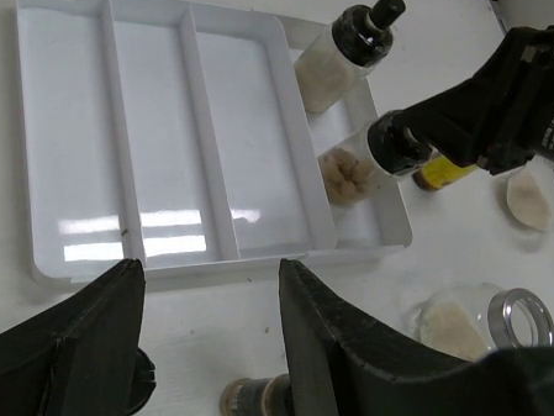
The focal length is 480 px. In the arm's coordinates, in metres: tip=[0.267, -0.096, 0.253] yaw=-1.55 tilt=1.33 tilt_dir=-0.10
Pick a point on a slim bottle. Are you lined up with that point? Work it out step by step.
Slim bottle: pixel (351, 47)
Where the gripper would land if lowered straight down: (84, 360)
Error right in the image ≈ 0.197 m
Error up in the image ≈ 0.279 m
Image right, in the arm's axes = (cos(yaw), sin(yaw)) = (cos(-1.55), sin(-1.55)) = (0.021, -1.000)
Image up, in the arm's axes = (-sin(yaw), cos(yaw)) = (1.000, 0.021)
Move = error right × image right + error up × image up = 0.197 × (0.021, -1.000) + 0.279 × (1.000, 0.021) = (0.283, -0.191) m
Target = tip + move = (0.267, -0.096) + (0.283, -0.191) = (0.550, -0.287) m
Length of the move = √(0.283² + (-0.191)²) = 0.341 m
Lined up (within 0.02 m)? 0.341 ≥ 0.02, so no
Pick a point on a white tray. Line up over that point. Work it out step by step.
White tray: pixel (172, 149)
Where the gripper would land if lowered straight down: (84, 360)
Error right in the image ≈ 0.058 m
Error up in the image ≈ 0.189 m
Image right, in the arm's axes = (cos(yaw), sin(yaw)) = (cos(-1.55), sin(-1.55)) = (0.021, -1.000)
Image up, in the arm's axes = (-sin(yaw), cos(yaw)) = (1.000, 0.021)
Move = error right × image right + error up × image up = 0.058 × (0.021, -1.000) + 0.189 × (1.000, 0.021) = (0.190, -0.054) m
Target = tip + move = (0.267, -0.096) + (0.190, -0.054) = (0.457, -0.150) m
Length of the move = √(0.190² + (-0.054)²) = 0.198 m
Lined up to begin with (within 0.02 m)? 0.198 ≥ 0.02, so no
